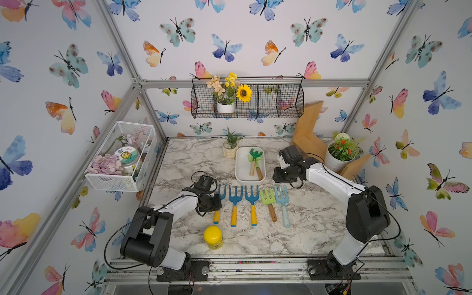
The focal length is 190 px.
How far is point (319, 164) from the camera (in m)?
0.634
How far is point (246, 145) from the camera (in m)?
1.196
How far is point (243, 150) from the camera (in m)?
1.078
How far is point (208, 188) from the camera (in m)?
0.769
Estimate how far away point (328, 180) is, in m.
0.560
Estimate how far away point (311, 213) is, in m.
0.911
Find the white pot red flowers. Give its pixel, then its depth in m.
(343, 149), 0.837 m
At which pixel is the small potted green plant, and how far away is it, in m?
(230, 146), 1.122 m
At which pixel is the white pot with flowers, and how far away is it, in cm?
(226, 93), 88.0 cm
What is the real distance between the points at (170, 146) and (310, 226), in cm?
93.4
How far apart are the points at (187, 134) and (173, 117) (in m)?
0.150
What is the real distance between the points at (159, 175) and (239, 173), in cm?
45.2
